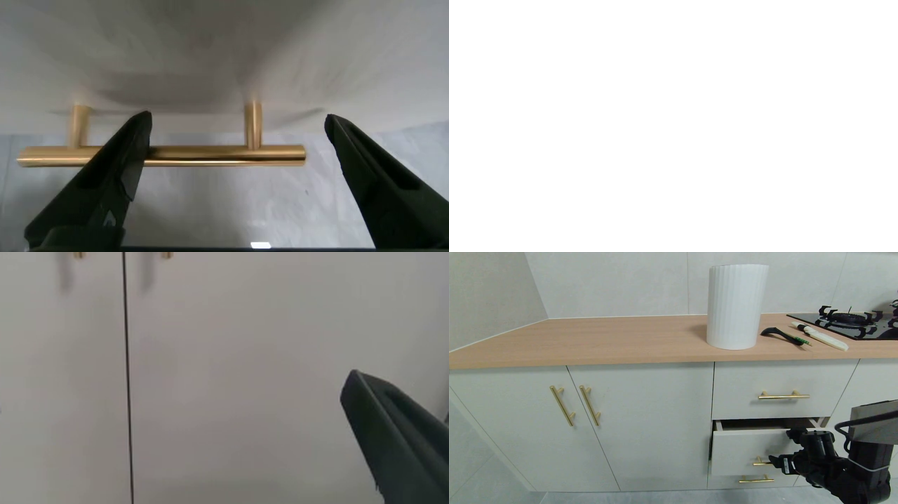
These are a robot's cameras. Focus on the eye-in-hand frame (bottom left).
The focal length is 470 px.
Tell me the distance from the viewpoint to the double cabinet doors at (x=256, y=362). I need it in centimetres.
53.8 cm or so.
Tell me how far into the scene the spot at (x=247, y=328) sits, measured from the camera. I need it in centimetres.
Depth: 50.8 cm.
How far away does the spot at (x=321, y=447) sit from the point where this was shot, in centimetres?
Estimated at 64.3 cm.
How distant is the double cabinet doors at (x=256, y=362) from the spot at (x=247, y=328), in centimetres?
~4.8 cm
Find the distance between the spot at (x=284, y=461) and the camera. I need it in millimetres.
Its depth is about 649 mm.
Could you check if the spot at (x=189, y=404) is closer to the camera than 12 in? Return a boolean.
false
